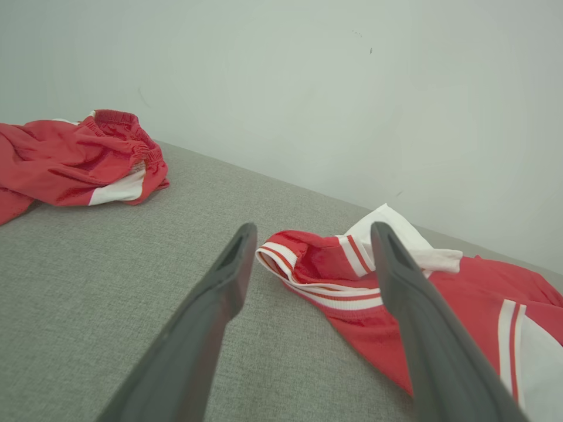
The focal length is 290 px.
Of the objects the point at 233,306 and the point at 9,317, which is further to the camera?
the point at 9,317

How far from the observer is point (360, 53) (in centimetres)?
54.2

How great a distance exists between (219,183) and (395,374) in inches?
12.07

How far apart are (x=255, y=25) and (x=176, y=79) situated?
19.0 cm

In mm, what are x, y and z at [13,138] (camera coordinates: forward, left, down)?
(291, 258, -70)

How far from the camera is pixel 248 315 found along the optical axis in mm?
223

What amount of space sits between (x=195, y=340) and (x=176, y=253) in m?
0.209

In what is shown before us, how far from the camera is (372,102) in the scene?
574 millimetres

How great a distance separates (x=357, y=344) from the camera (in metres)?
0.213

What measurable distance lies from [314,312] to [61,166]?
25.2 centimetres

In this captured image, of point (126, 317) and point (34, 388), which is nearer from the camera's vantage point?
point (34, 388)

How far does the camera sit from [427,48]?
1.722ft

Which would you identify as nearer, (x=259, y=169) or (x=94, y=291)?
(x=94, y=291)

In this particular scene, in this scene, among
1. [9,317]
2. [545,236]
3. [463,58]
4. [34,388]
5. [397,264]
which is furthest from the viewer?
[545,236]

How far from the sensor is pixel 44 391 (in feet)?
0.520

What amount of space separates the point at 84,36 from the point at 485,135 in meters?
0.839

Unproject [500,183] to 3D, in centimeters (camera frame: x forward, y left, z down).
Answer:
(60.9, -50.9, -6.5)

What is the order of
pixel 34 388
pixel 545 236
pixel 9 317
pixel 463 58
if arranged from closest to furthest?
pixel 34 388 → pixel 9 317 → pixel 463 58 → pixel 545 236

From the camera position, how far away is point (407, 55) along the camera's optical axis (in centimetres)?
53.3

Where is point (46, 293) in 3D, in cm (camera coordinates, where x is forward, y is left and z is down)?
(20.3, 16.1, 5.7)

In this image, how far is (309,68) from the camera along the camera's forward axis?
56.4 centimetres

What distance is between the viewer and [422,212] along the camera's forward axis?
0.660 m

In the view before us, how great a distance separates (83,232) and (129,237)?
36 millimetres
